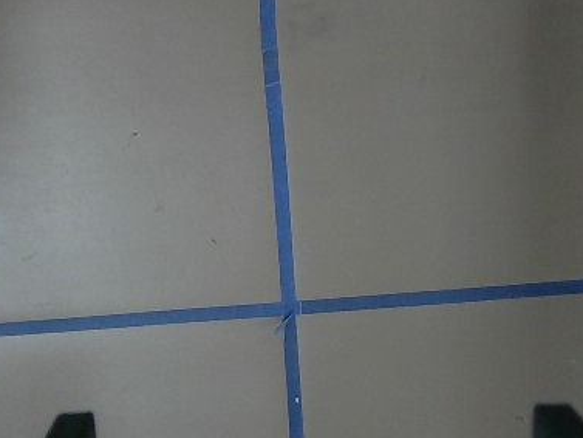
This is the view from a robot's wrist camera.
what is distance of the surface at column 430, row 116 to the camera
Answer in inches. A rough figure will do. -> 19 in.
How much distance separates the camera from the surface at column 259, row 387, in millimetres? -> 518 mm.
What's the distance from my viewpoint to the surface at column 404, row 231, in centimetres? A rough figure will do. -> 49 cm.
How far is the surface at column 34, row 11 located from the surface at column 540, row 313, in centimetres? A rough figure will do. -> 39 cm.
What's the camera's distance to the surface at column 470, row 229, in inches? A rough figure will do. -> 19 in.
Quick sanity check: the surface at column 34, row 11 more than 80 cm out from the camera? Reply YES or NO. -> NO.
